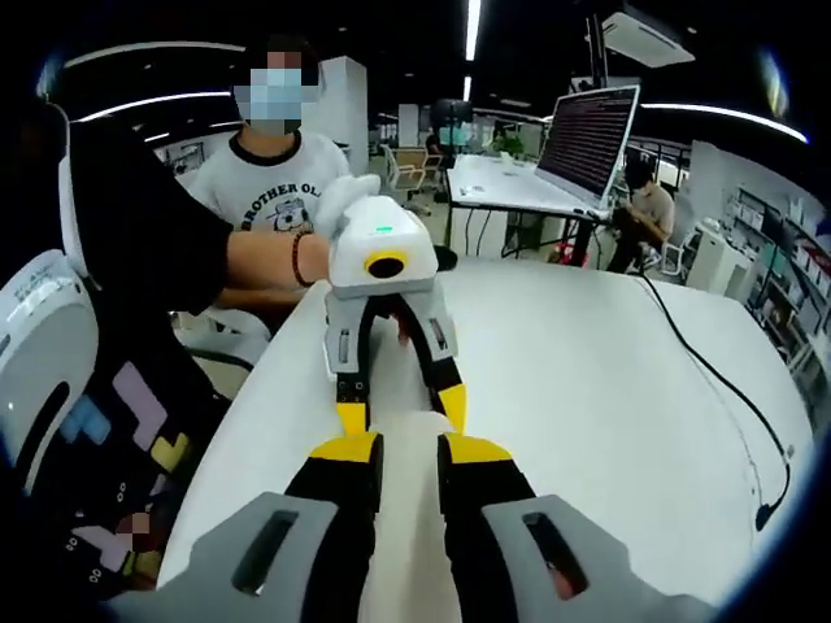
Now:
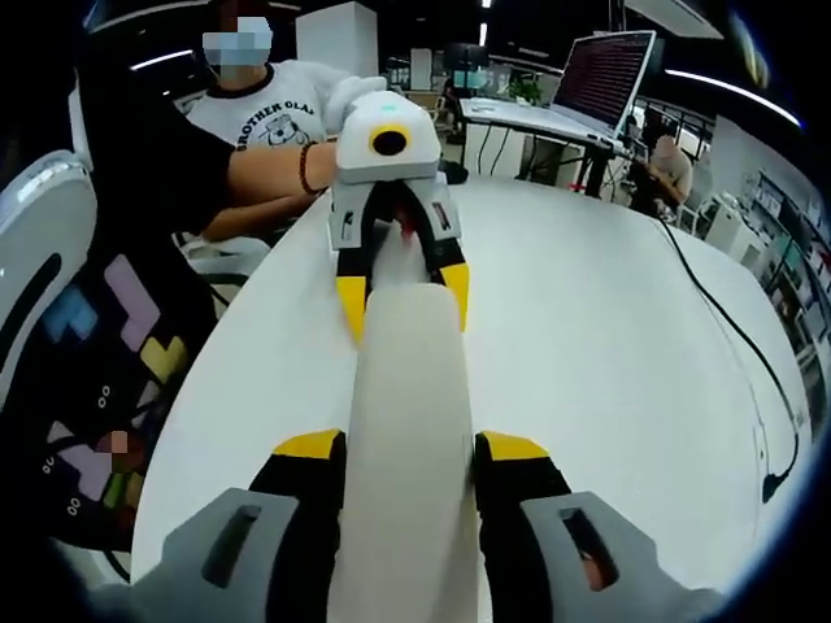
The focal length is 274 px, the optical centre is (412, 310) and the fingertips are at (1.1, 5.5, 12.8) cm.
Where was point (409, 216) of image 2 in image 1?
[406, 326]
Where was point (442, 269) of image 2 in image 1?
[440, 392]
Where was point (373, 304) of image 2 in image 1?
[373, 431]
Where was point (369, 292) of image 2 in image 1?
[369, 421]
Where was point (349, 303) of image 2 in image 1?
[351, 430]
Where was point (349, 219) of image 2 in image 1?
[345, 338]
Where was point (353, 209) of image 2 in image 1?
[349, 327]
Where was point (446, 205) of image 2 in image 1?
[441, 320]
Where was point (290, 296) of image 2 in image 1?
[291, 400]
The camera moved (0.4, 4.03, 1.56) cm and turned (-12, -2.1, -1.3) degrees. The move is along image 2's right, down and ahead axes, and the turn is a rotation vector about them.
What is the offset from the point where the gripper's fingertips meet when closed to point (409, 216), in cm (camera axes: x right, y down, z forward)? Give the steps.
In image 1: (406, 326)
Lens distortion: too large to triangulate
Depth ≈ 22.6 cm
Right of the camera ≈ -0.2 cm
Down from the camera ≈ -8.1 cm
From the fingertips = (right, down, depth) − fingertips = (-0.2, -8.1, 22.6) − (1.1, 5.5, 12.8) = (-1.3, -13.6, 9.8) cm
Between the fingers? no
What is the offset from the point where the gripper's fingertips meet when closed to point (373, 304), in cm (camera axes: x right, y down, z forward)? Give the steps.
In image 1: (373, 431)
Lens distortion: too large to triangulate
Depth ≈ 16.1 cm
Right of the camera = (x − centre x) × depth ÷ focal length = (373 − 412) × 16.1 ÷ 274 = -2.3 cm
Down from the camera = (y − centre y) × depth ÷ focal length = (304 − 310) × 16.1 ÷ 274 = -0.4 cm
From the fingertips = (right, down, depth) − fingertips = (-2.3, -0.4, 16.1) − (1.1, 5.5, 12.8) = (-3.4, -5.9, 3.3) cm
Between the fingers? no
